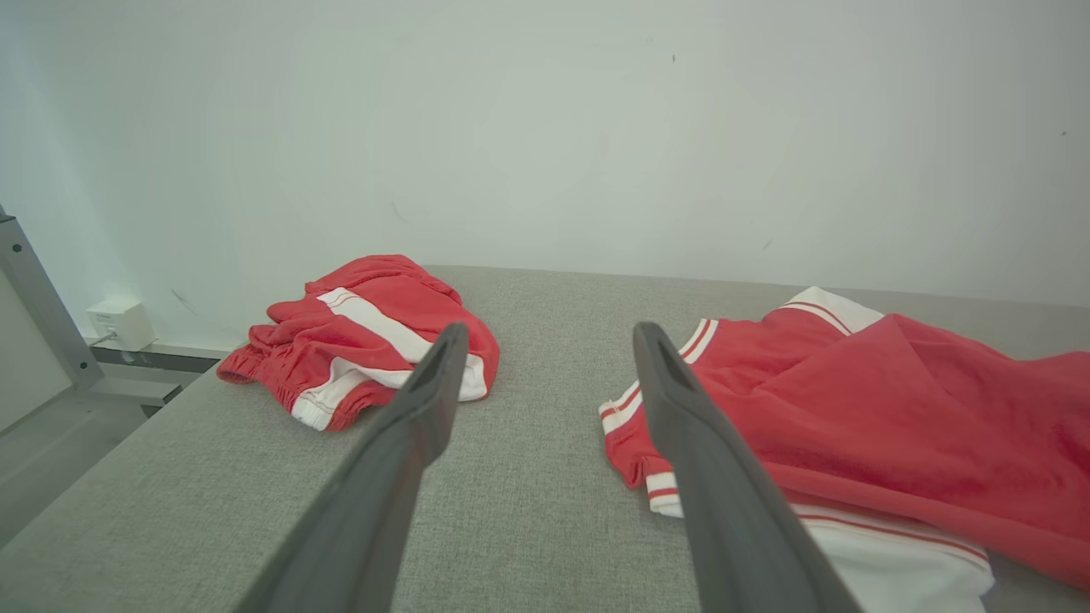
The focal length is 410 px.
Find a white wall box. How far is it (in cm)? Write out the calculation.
Pixel: (119, 322)
Edges: (110, 298), (134, 351)
Apparent size = √((134 - 110)² + (351 - 298)²) = 58 px
Physical size ≈ 11.2 cm
Distance from the camera = focal length × physical size / apparent size = 410 × 11.2 / 58 = 79.2 cm
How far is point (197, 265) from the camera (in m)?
0.718
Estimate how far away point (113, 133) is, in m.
0.624
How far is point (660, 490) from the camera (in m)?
0.200
